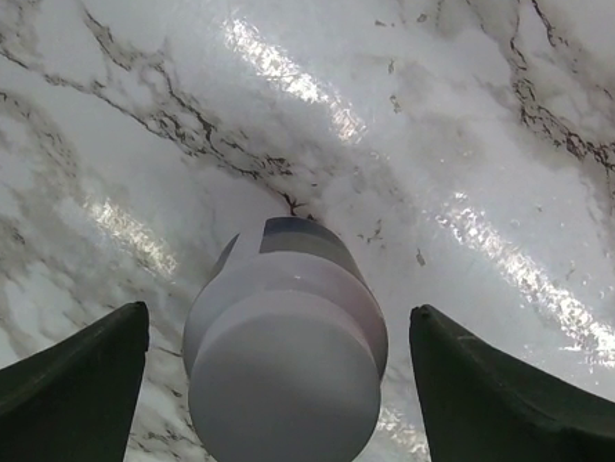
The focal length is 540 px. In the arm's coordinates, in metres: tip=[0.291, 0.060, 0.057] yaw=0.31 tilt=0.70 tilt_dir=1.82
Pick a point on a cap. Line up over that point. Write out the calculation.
Cap: at (284, 379)
Spot straight below the gripper: (277, 316)
Error right in the image: about 0.000 m
Error up in the image: about 0.001 m
Image right, in the arm's axes = (cos(yaw), sin(yaw)) = (cos(0.31), sin(0.31)) = (0.952, 0.305)
Image up, in the arm's axes = (-sin(yaw), cos(yaw)) = (-0.305, 0.952)
Move = error right * image right + error up * image up = 0.000 * (0.952, 0.305) + 0.001 * (-0.305, 0.952) = (0.000, 0.001) m
New position = tip + move = (0.291, 0.060) + (0.000, 0.001) = (0.291, 0.061) m
Distance to move = sqrt(0.000^2 + 0.001^2) = 0.001 m
Lined up before moving (within 0.02 m)? 0.001 < 0.02, so yes
